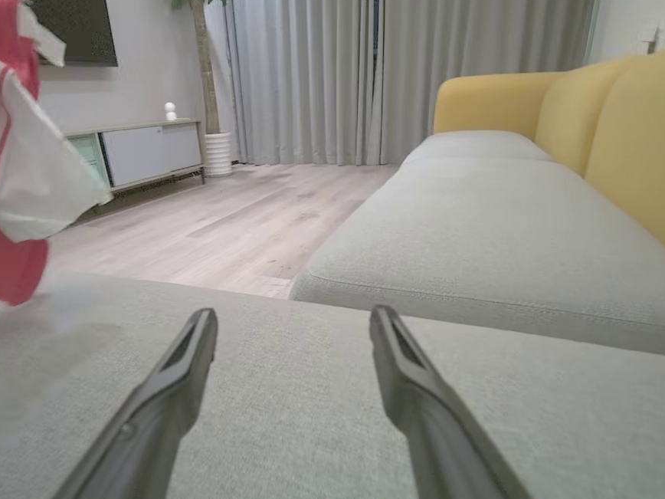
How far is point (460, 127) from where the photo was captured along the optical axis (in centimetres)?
259.7

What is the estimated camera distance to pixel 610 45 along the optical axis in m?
2.389

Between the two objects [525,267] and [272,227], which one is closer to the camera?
[525,267]

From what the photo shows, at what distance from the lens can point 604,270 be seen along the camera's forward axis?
1.679 feet

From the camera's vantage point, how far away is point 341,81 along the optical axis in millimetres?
3613

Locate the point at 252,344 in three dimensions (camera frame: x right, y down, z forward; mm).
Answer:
(-67, 79, 303)

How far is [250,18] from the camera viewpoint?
368.4cm

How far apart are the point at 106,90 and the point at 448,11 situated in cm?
265.4

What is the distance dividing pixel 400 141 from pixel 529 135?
135.2cm

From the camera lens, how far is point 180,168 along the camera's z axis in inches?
111.54

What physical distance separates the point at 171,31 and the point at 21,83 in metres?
3.442

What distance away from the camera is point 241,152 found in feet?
13.536

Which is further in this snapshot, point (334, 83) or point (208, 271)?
point (334, 83)

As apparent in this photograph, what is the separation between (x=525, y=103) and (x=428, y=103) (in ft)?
3.832

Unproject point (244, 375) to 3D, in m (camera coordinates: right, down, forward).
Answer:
(-0.065, 0.092, 0.263)

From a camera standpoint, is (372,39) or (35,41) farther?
(372,39)

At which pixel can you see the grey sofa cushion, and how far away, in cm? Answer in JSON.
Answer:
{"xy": [271, 426], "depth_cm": 21.7}

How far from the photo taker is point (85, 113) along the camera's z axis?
2390mm
